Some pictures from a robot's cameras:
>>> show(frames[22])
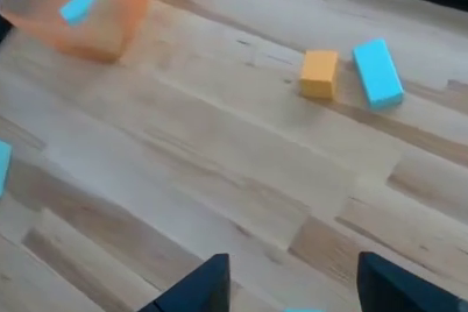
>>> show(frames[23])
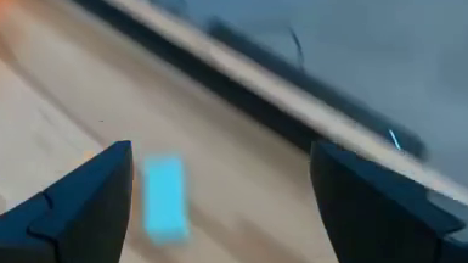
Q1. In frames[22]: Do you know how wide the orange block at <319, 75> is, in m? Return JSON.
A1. {"result_m": 0.033}

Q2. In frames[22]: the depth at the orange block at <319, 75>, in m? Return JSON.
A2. {"result_m": 0.332}

